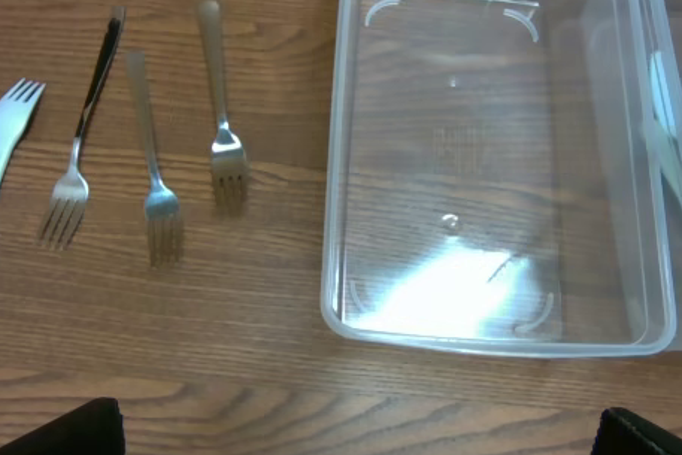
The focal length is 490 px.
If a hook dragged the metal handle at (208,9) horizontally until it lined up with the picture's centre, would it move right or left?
right
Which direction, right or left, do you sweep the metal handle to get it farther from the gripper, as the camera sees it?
left
